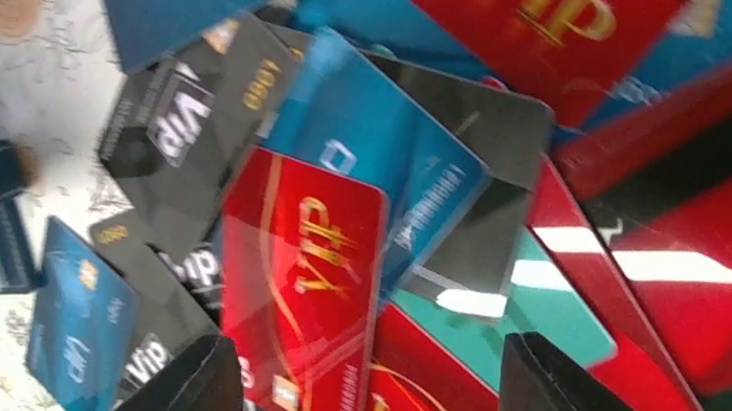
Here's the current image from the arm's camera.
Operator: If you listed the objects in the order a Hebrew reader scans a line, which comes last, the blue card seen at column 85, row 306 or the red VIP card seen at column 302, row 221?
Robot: the blue card
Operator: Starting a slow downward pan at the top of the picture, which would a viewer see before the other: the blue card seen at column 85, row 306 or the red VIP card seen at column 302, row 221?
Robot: the red VIP card
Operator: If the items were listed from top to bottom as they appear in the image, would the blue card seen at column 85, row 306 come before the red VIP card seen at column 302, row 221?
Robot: no
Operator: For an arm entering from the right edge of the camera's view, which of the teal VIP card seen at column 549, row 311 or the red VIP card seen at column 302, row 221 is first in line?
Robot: the teal VIP card
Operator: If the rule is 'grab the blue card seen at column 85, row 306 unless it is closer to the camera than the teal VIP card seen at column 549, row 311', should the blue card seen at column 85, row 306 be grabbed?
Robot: yes
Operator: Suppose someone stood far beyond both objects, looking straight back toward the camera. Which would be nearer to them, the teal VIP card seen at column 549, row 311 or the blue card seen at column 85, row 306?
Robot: the blue card
